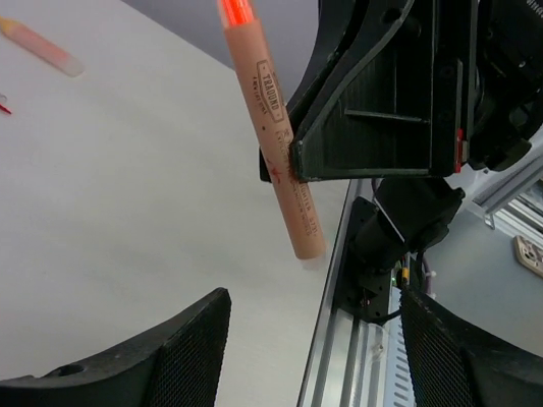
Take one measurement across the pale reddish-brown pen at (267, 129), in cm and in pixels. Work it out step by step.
Actual size ≈ 1.1 cm
Endpoints: (256, 133), (290, 123)
Apparent size = √((290 − 256)² + (133 − 123)²) = 35 px
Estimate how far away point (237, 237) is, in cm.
44.5
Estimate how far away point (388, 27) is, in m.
0.150
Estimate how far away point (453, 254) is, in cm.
64.6
